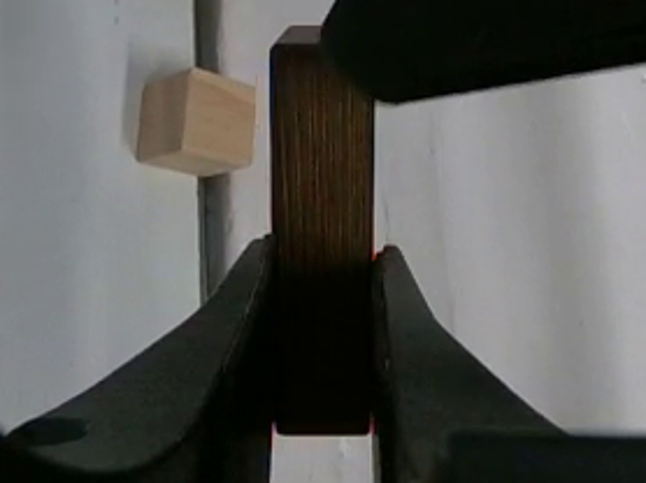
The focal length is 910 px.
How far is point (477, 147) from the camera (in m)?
0.48
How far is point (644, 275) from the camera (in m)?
0.57
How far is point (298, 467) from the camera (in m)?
0.35
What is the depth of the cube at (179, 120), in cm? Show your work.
Physical size ~ 4.0 cm
Edges: (139, 117), (253, 126)
Size in pixels = sqrt((253 - 139)**2 + (126 - 117)**2) = 114 px
Depth = focal length * physical size / size in pixels = 910 * 4.0 / 114 = 31.9 cm
